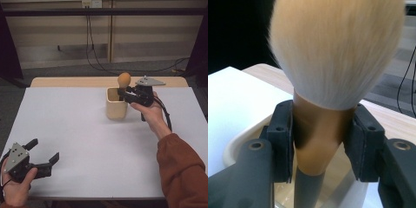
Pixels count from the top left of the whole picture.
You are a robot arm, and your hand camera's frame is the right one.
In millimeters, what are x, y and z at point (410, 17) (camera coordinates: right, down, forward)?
(568, -500, 1114)

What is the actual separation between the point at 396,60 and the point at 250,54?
0.96m

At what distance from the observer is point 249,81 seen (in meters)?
0.43

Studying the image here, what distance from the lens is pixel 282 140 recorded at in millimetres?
73

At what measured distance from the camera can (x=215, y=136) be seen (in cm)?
28.1

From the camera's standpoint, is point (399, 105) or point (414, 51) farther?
point (399, 105)

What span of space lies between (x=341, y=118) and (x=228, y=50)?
3.863 feet

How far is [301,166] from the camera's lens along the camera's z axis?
0.350ft

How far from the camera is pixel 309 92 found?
2.93 inches

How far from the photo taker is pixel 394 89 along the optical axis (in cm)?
163.4

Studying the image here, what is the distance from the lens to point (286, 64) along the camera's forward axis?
0.07 metres

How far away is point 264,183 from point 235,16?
1.20 m

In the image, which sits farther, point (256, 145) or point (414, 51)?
point (414, 51)

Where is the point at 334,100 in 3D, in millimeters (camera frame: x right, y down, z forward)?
(9, -2, 75)

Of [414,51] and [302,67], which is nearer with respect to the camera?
[302,67]

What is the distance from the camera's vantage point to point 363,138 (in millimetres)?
76

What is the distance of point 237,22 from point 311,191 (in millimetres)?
1162
